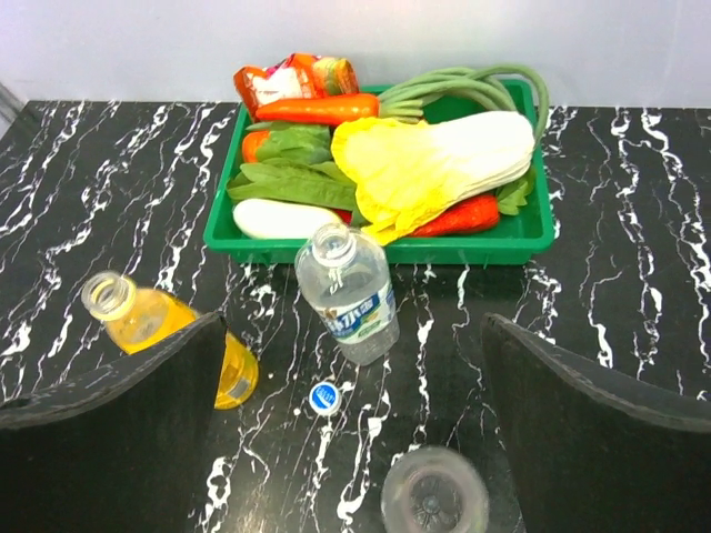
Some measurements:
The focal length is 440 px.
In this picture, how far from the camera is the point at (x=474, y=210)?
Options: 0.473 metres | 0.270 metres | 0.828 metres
0.473 metres
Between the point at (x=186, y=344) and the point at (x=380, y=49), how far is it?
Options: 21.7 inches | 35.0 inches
21.7 inches
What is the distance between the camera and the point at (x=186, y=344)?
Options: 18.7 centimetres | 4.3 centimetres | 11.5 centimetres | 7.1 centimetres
11.5 centimetres
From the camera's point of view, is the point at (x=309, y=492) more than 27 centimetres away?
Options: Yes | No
Yes
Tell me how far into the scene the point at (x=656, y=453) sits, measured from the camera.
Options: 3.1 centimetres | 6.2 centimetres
6.2 centimetres
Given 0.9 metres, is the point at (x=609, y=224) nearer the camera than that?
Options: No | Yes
Yes
